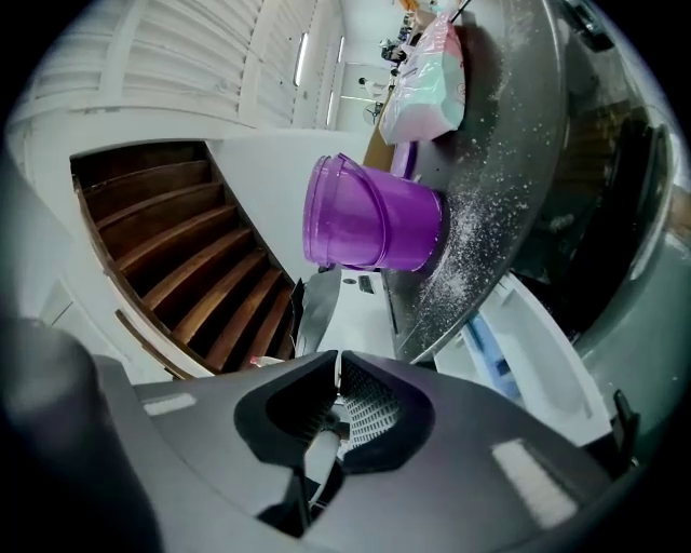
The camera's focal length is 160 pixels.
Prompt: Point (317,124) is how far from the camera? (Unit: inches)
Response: ~135.9 inches

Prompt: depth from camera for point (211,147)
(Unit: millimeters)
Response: ~1127 millimeters

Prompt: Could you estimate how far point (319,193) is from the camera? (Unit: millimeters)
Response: ~166 millimeters

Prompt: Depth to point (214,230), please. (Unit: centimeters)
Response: ~115.8 centimeters

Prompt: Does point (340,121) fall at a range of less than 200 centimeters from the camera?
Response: no

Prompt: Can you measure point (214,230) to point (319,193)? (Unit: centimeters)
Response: ~147.6 centimeters

